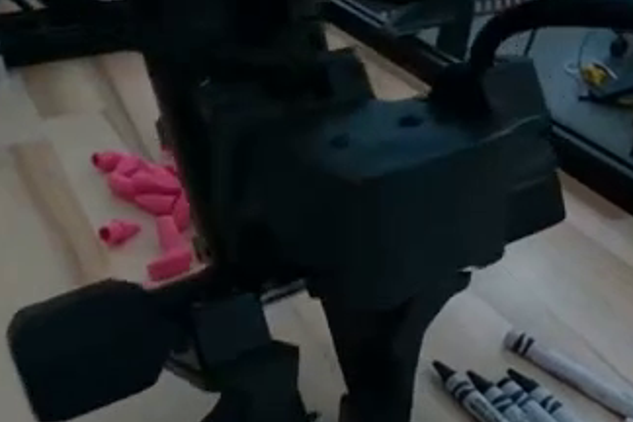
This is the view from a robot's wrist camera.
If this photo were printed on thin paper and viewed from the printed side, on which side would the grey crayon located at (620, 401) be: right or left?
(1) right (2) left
1
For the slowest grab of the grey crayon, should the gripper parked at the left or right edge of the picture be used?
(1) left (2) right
1
